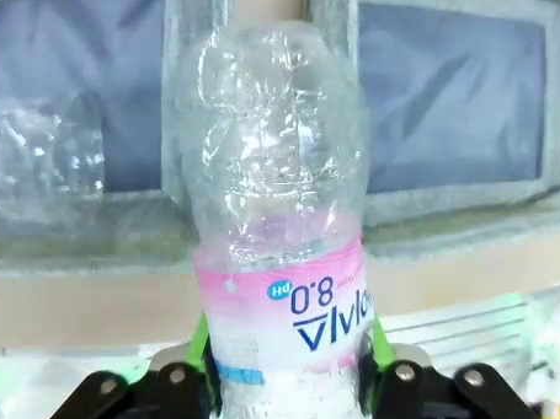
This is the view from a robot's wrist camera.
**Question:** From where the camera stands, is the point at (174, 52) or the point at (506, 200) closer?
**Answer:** the point at (174, 52)

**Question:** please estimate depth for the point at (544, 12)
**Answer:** roughly 0.349 metres

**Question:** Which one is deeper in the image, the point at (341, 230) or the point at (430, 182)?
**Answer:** the point at (430, 182)

